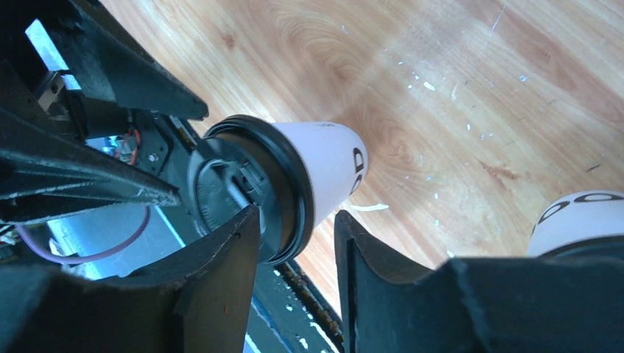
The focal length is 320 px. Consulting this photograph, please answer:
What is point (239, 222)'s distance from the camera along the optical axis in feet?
0.385

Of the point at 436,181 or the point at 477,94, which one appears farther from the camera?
the point at 436,181

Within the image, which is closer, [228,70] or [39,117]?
[39,117]

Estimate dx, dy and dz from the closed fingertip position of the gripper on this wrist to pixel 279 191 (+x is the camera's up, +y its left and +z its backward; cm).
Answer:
(1.0, 0.8, -0.9)

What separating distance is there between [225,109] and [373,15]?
0.179m

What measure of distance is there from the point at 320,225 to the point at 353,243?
0.208m

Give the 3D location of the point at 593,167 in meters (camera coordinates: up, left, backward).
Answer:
(0.004, -0.163, -0.179)

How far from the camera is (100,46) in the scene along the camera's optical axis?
161 millimetres

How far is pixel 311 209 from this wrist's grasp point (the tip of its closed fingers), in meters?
0.019

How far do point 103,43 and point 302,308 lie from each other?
0.299 meters

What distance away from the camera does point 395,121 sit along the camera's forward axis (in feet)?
0.778

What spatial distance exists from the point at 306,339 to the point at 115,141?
1.183 ft

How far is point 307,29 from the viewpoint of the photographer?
259mm

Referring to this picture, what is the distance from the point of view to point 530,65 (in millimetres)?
184

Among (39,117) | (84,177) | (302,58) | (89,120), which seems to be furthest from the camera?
(89,120)

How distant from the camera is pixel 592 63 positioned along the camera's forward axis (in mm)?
169

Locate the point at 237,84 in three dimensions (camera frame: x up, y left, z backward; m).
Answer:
(0.091, 0.072, -0.318)

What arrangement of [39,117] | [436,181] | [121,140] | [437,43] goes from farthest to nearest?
[121,140] → [436,181] → [437,43] → [39,117]

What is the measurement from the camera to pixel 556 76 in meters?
0.179

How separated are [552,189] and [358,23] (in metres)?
0.172

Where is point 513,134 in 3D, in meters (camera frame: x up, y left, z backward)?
(0.025, -0.129, -0.197)

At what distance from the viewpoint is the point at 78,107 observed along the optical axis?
0.373 m

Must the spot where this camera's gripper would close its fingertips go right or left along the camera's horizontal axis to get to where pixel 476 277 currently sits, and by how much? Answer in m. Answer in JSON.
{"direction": "right", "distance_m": 0.024}

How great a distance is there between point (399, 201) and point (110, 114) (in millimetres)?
369

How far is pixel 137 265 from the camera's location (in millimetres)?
540

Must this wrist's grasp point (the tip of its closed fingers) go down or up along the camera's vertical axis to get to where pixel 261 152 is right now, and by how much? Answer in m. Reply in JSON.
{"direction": "up", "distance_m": 0.029}

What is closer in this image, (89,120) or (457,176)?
(457,176)
